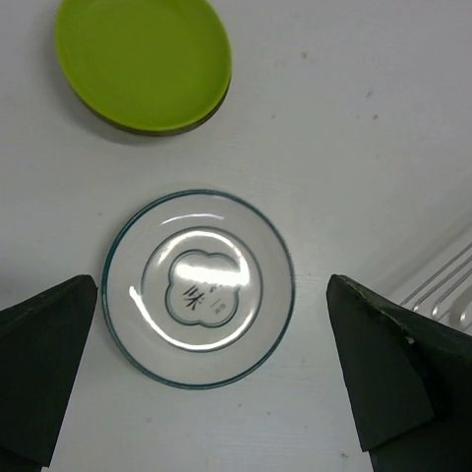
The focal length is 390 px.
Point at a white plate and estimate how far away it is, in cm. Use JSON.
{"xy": [198, 285], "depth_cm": 36.1}
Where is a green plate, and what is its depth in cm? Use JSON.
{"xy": [147, 63], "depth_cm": 34.4}
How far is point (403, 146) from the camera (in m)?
0.444
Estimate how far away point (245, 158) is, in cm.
38.7
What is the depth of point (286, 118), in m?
0.404
